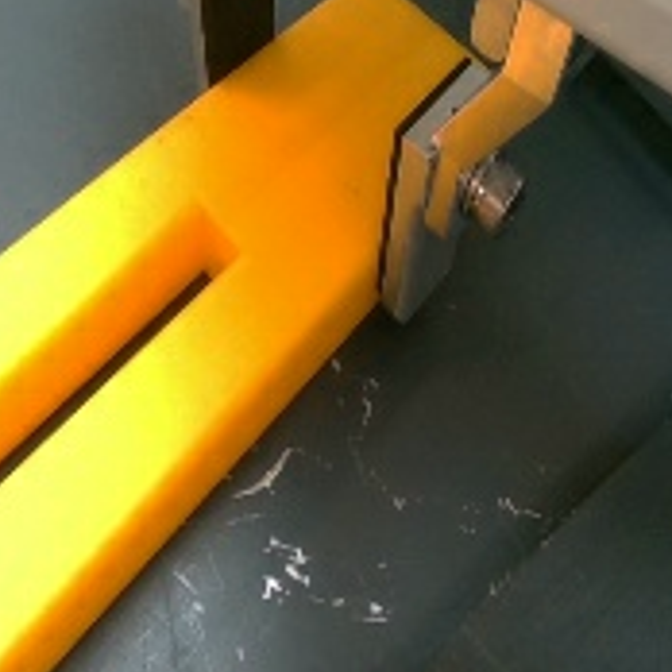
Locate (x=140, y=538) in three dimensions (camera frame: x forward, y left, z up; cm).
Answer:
(11.3, 3.7, -2.9)

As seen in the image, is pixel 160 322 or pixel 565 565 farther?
pixel 160 322

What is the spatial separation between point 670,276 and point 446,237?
73mm

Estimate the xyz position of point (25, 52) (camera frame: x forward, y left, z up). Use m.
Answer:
(0.164, 0.090, 0.061)

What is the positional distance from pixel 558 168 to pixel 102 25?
0.446 ft

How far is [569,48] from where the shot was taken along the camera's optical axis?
97mm

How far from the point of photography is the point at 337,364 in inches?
5.48

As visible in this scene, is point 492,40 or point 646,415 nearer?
point 492,40

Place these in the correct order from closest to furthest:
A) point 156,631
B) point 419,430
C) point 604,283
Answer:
point 156,631
point 419,430
point 604,283

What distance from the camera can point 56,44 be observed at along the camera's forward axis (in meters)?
0.167

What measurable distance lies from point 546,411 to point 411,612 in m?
0.048

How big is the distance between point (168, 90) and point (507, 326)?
0.103 meters

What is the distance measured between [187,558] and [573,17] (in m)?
0.096

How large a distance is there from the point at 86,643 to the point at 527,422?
98 mm

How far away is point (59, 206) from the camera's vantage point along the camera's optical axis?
0.479 ft

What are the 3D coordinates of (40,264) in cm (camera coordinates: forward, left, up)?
(12.6, 6.4, 1.2)

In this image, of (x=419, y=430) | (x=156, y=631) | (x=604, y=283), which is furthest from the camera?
(x=604, y=283)

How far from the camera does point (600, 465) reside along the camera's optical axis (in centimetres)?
13.8

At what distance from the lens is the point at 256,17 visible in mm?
154

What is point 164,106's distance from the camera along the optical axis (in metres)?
0.162

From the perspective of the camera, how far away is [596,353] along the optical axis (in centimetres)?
14.9

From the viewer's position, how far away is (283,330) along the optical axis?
0.126 meters

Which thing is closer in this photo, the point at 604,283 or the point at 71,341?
the point at 71,341
